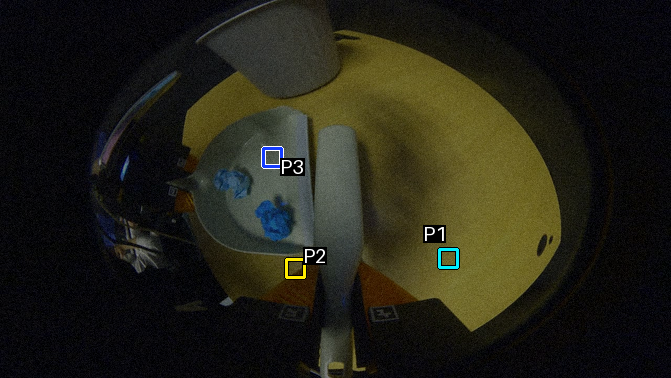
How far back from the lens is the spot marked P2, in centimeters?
18.6
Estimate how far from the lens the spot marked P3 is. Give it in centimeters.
19.6
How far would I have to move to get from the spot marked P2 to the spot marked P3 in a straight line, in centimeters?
16.1
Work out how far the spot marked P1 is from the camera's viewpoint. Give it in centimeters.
14.9
